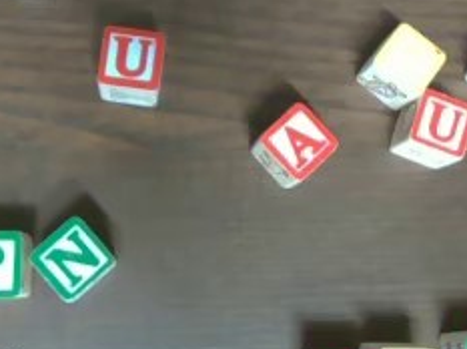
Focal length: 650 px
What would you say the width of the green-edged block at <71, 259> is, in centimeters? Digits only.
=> 2.9
